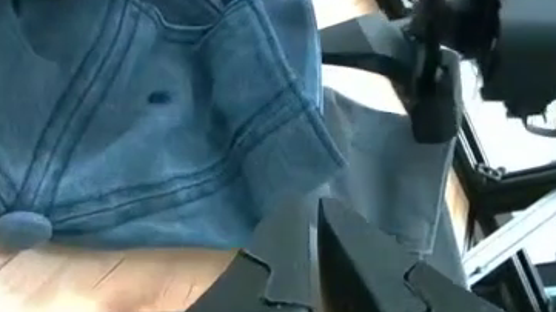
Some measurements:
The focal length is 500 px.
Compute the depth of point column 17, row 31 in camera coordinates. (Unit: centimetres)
15.9 cm
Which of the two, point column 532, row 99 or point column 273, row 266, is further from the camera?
point column 532, row 99
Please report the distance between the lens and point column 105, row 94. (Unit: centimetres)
18.3 cm
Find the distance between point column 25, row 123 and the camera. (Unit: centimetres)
15.6 cm
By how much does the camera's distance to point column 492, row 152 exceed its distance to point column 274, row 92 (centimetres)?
39.7 cm
